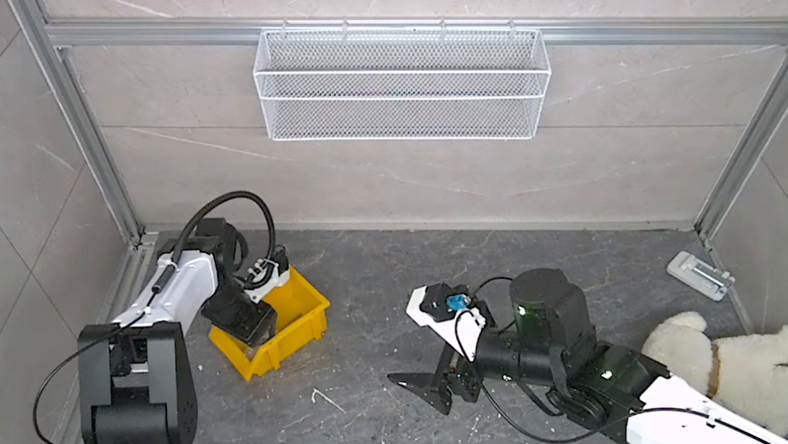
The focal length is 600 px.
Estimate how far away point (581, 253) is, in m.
1.20
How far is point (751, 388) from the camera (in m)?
0.91
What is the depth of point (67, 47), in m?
0.95
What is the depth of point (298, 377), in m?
1.01
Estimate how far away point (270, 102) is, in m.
0.90
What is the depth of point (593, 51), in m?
0.98
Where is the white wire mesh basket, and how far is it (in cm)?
(315, 90), 102.9 cm
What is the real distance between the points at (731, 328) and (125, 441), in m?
1.02
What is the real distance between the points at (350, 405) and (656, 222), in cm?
76.5
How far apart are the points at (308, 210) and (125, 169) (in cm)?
35.7
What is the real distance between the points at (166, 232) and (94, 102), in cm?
28.9
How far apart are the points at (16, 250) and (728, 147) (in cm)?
122.8
